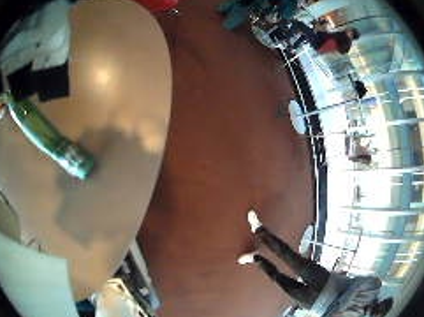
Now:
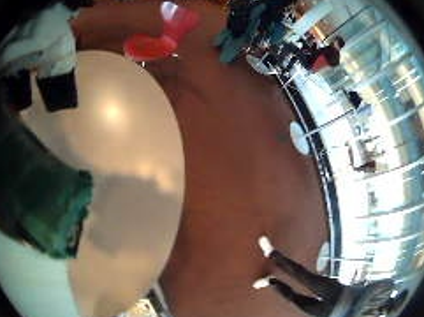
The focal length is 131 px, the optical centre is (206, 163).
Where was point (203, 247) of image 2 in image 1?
[190, 216]
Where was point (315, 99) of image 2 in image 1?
[318, 82]
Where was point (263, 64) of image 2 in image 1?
[268, 37]
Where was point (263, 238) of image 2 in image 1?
[251, 212]
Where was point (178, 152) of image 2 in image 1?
[166, 80]
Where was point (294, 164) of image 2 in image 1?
[289, 142]
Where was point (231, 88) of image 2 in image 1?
[232, 54]
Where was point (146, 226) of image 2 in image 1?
[113, 174]
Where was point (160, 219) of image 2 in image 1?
[133, 165]
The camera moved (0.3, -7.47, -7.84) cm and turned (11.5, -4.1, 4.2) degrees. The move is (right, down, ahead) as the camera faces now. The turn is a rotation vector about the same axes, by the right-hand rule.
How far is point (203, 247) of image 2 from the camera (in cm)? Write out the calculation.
Match in image 1: (190, 216)
Lens distortion: too large to triangulate
Depth by eye ≈ 98.1 cm
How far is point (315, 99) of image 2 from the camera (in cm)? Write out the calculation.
Match in image 1: (318, 82)
Lens distortion: too large to triangulate
Depth by eye ≈ 176.5 cm
